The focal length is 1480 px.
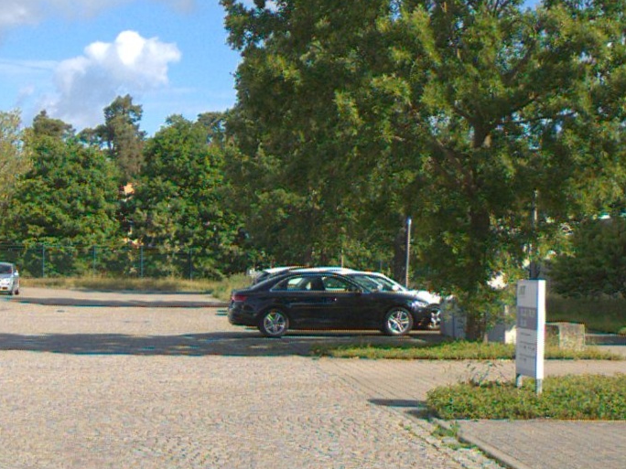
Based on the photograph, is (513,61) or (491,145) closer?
(491,145)

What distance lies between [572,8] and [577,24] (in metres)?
0.54

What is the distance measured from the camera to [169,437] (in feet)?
44.5

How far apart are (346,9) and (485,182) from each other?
13.1 ft

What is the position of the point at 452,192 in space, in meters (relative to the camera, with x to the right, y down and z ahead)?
(2.50, -0.72, 27.10)

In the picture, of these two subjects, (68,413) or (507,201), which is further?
(507,201)

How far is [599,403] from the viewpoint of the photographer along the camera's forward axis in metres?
15.6

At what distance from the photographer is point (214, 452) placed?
12.5m

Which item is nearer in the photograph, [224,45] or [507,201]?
[507,201]

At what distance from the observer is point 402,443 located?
13.3 meters

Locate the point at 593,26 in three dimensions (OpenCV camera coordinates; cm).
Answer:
(438, -310, 2370)

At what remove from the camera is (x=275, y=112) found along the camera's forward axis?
25.8 metres

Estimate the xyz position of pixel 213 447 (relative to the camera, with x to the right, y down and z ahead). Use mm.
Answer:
(-860, 1765, 12798)

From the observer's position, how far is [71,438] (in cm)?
1330

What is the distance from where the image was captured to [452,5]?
79.4ft

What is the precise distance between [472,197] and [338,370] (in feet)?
17.9

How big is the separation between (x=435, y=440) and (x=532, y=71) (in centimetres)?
1450

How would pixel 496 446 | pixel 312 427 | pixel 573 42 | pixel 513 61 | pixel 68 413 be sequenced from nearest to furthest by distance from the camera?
pixel 496 446, pixel 312 427, pixel 68 413, pixel 573 42, pixel 513 61

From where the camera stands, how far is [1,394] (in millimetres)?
17716

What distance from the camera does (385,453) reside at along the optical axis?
41.4ft

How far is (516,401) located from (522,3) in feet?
34.3

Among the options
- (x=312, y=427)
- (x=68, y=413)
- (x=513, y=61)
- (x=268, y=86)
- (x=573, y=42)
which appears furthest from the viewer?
(x=513, y=61)

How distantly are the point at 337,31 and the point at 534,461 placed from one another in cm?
1431
